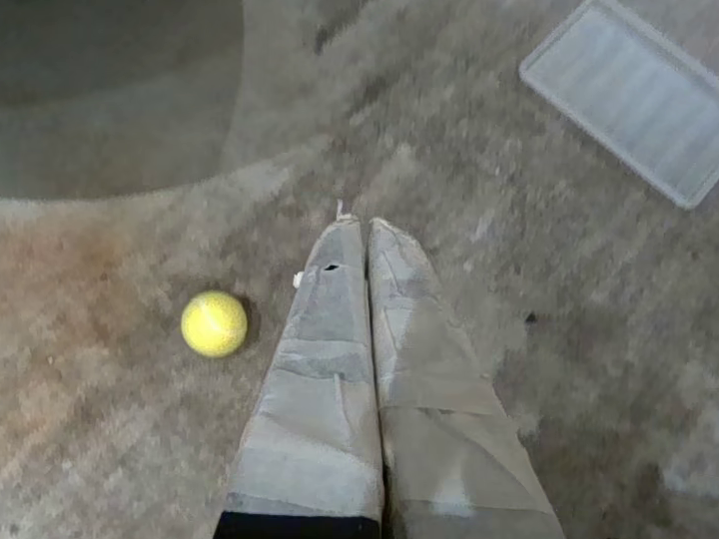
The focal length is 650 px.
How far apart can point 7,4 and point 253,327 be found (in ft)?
1.678

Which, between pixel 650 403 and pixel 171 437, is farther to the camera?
pixel 650 403

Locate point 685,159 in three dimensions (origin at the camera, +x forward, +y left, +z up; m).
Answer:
(0.834, -0.399, 0.136)

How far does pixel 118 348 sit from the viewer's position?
0.655 metres

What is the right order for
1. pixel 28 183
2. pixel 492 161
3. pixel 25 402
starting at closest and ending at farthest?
1. pixel 25 402
2. pixel 28 183
3. pixel 492 161

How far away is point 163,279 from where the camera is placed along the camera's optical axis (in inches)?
26.98

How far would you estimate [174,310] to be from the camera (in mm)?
677

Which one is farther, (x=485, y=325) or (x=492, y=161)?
(x=492, y=161)

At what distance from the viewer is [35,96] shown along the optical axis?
2.392ft

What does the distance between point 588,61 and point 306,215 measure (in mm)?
428

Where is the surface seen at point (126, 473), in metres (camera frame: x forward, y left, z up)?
(0.620, 0.232, -0.203)

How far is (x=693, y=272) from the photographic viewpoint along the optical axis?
0.787 meters

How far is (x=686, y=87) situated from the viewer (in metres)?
0.867

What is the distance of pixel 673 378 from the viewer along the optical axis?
2.431 ft

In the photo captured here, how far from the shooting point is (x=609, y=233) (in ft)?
2.580

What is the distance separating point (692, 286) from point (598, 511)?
285 millimetres

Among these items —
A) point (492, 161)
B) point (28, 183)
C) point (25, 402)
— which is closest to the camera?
point (25, 402)

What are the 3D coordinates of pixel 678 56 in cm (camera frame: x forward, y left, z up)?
(87.5, -41.0, 27.6)

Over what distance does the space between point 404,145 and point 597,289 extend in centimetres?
27.7

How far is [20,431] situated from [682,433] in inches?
27.29

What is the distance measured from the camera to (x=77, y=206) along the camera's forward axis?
2.284ft

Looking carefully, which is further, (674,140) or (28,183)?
(674,140)

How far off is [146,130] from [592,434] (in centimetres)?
60.1
